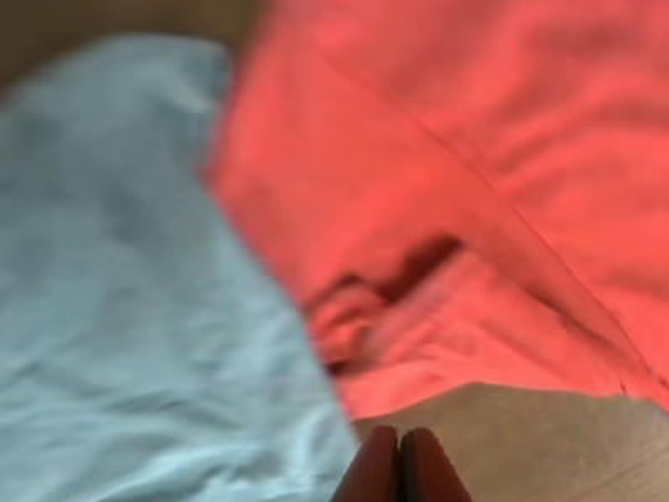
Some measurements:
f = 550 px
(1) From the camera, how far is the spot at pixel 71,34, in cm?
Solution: 23.6 centimetres.
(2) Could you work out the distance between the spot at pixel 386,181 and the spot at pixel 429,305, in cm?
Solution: 5.0 centimetres.
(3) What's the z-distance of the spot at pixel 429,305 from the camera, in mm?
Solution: 200 millimetres.
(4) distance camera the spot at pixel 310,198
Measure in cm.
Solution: 21.8 centimetres.
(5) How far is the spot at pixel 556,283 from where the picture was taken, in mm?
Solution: 198 millimetres.
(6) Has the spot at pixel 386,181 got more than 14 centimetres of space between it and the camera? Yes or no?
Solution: Yes.
